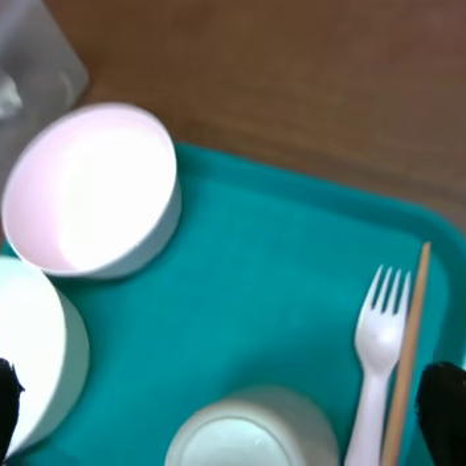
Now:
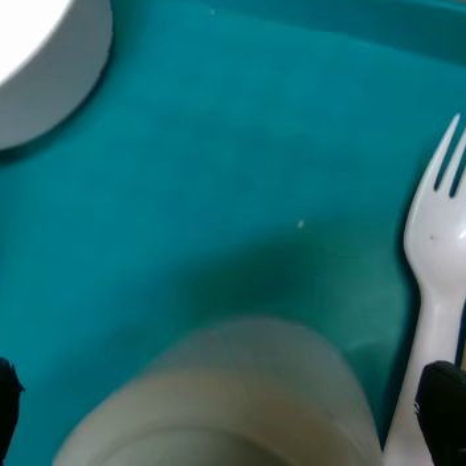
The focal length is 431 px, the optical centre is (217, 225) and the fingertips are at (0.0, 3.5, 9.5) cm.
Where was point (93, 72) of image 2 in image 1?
[170, 232]
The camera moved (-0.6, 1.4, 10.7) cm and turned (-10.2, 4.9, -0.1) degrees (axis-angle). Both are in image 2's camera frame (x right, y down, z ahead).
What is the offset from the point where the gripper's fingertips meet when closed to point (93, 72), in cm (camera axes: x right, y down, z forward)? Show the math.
In image 1: (170, 232)
Lens distortion: small
With the camera's turn undone = (170, 232) rotated by (10.2, -4.9, 0.1) degrees = (131, 154)
Parallax in y = 154 - 72 = 82 px
Pixels from centre = 154 - 225 = -71 px
Depth = (focal length · move down - pixels from centre · move ahead) / parallax = (431 · 1.4 - (-71) · 10.7) / 82 = (603.4 - (-759.7)) / 82 = 1363.1 / 82 = 16.6 cm
Right of the camera = (x - centre x) · depth / focal length = (93 - 217) · 16.6 / 431 = -4.8 cm
Down from the camera = (y - centre y) · depth / focal length = (72 - 225) · 16.6 / 431 = -5.9 cm
Offset = (right, down, depth) - fingertips = (-4.8, -5.9, 16.6) - (0.0, 3.5, 9.5) = (-4.8, -9.4, 7.1) cm
Between the fingers? no
